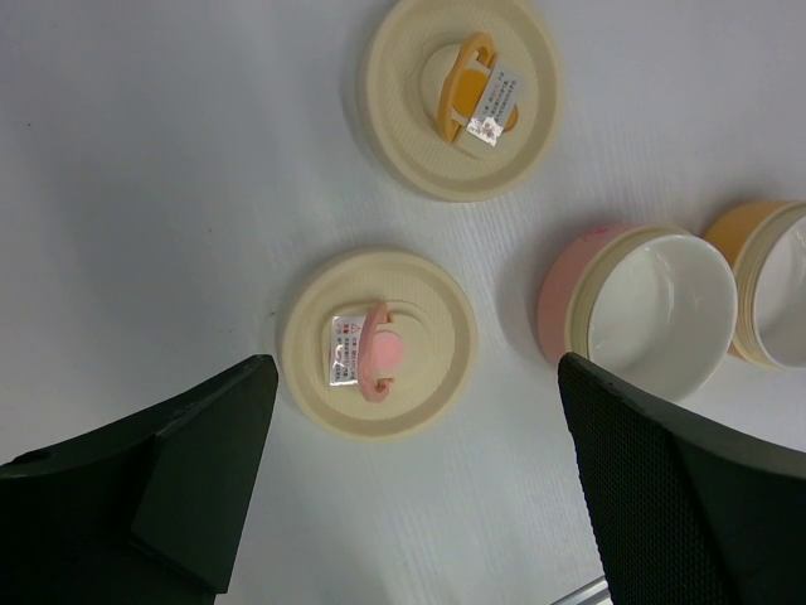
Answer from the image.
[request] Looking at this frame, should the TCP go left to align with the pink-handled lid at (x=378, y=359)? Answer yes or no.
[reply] Yes.
